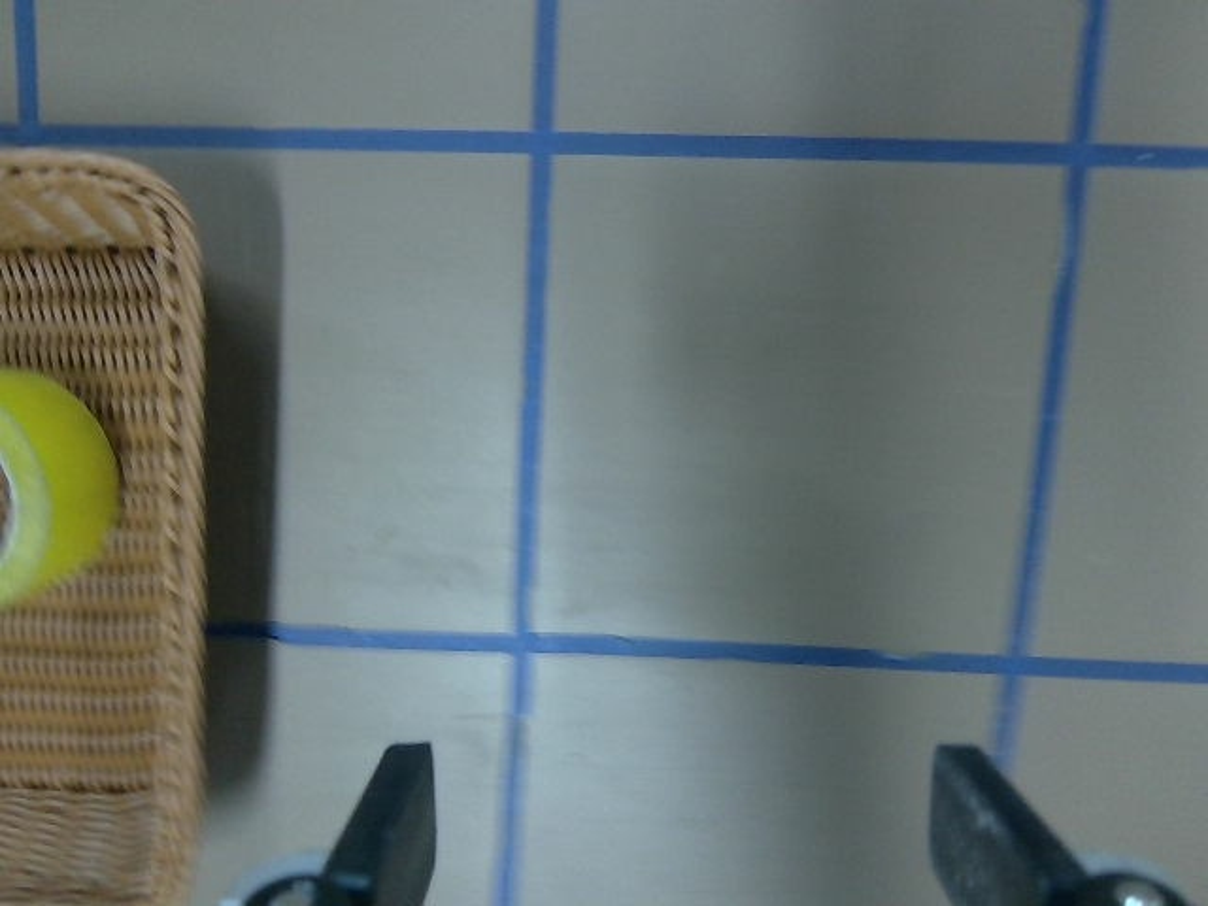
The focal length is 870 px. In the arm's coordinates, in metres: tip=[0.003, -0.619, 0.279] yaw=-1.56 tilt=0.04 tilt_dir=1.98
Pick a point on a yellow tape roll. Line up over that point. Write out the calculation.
Yellow tape roll: at (57, 453)
Where the gripper would land: (656, 502)
Error right in the image ≈ -0.267 m
Error up in the image ≈ 0.032 m
Image right, in the arm's axes = (cos(yaw), sin(yaw)) = (cos(-1.56), sin(-1.56)) = (0.011, -1.000)
Image up, in the arm's axes = (-sin(yaw), cos(yaw)) = (1.000, 0.011)
Move = error right × image right + error up × image up = -0.267 × (0.011, -1.000) + 0.032 × (1.000, 0.011) = (0.029, 0.267) m
Target = tip + move = (0.003, -0.619) + (0.029, 0.267) = (0.032, -0.352) m
Distance to move = √(0.029² + 0.267²) = 0.269 m
Lined up already (within 0.02 m)? 0.269 ≥ 0.02, so no
